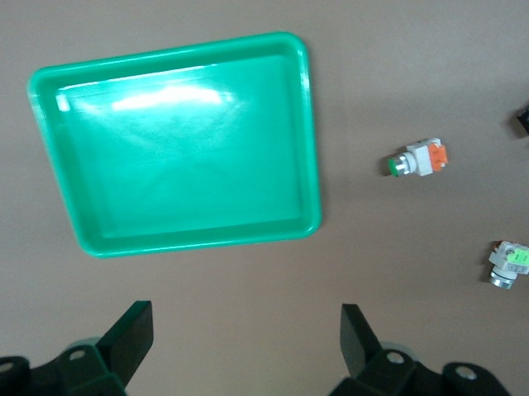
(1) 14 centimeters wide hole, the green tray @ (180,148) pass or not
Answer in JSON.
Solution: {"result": false}
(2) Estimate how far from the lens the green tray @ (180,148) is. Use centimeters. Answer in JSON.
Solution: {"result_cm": 42.0}
